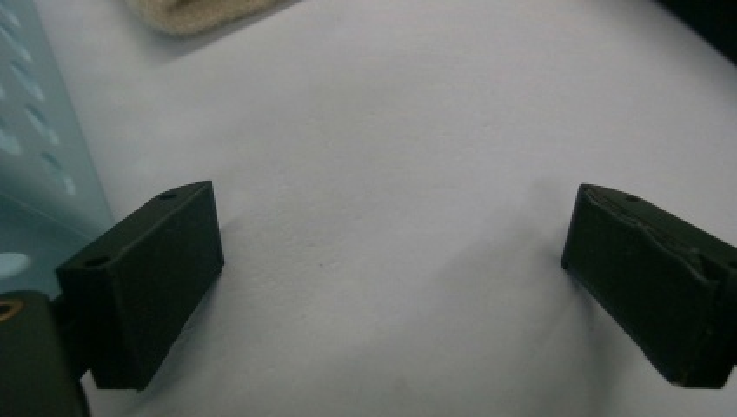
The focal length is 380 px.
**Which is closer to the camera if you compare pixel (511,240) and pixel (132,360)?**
pixel (132,360)

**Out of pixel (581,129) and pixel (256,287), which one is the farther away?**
pixel (581,129)

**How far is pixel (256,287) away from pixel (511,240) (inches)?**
2.7

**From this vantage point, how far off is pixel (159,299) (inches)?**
2.7

